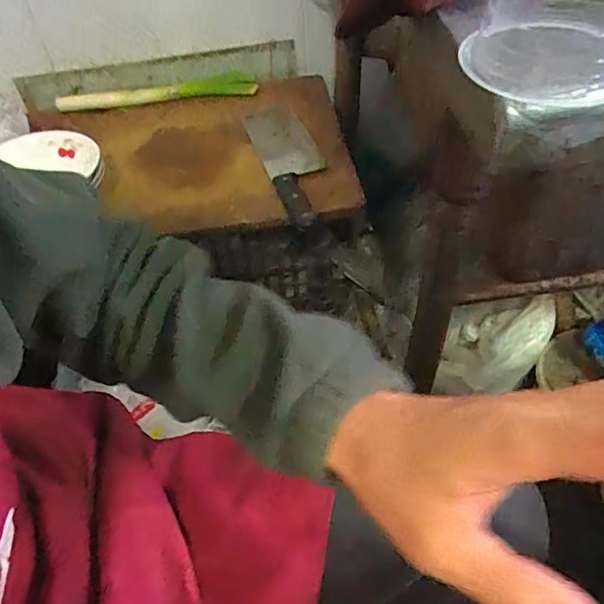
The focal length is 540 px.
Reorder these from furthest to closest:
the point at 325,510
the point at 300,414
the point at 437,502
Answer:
1. the point at 325,510
2. the point at 300,414
3. the point at 437,502

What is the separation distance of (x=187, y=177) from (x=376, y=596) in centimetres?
57.3

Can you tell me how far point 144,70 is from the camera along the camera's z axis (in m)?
0.842

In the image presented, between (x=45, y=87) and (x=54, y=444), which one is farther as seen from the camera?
(x=45, y=87)

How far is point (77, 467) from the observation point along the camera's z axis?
1.448 feet

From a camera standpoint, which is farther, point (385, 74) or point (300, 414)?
point (385, 74)

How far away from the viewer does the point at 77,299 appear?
0.351 metres

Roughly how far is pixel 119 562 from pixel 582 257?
506 mm

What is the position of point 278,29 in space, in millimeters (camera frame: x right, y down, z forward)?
(-37, -418, 832)

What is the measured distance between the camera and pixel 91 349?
0.377 metres

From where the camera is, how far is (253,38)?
84.1 centimetres

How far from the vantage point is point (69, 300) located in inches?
13.78

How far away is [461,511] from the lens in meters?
0.224

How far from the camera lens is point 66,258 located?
32.9 cm

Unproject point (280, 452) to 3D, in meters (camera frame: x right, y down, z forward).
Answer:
(-0.012, 0.081, 0.293)

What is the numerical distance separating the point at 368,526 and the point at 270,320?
19.5 centimetres

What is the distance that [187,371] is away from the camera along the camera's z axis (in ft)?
1.057

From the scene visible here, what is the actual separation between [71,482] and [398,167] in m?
0.731

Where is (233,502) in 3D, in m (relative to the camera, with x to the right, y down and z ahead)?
(-0.054, 0.160, 0.432)

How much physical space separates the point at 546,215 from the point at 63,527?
1.612 feet

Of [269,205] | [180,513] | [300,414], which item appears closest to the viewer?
[300,414]

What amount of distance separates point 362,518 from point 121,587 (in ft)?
0.597
